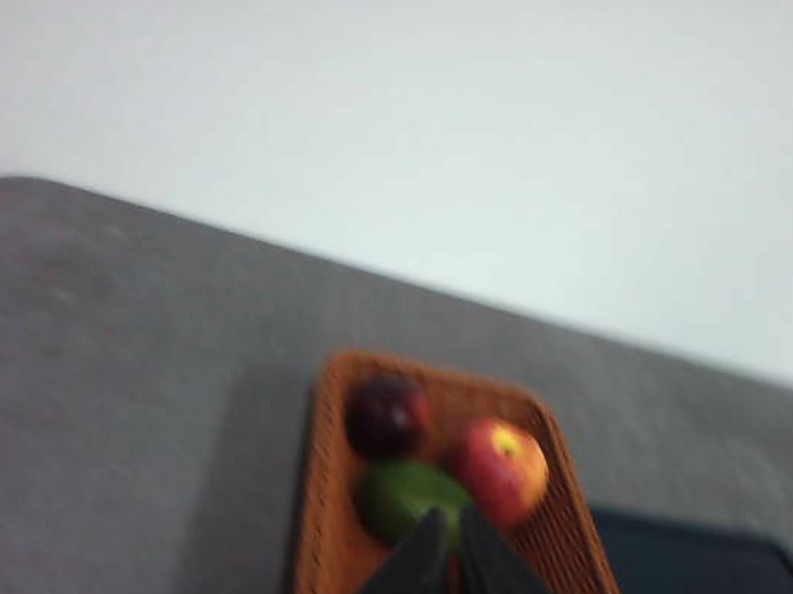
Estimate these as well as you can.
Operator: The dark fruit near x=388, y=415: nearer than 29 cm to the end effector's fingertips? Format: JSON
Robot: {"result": false}
